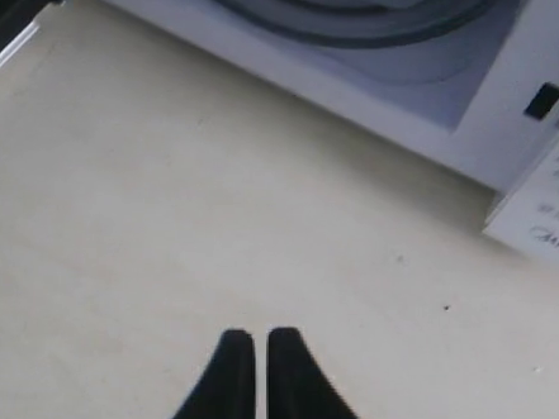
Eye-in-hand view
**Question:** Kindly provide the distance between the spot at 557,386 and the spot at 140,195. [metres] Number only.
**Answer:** 0.27

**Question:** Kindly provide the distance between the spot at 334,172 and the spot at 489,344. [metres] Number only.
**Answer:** 0.14

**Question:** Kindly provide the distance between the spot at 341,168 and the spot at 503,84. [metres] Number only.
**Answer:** 0.13

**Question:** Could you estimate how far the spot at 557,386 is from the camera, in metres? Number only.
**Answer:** 0.36

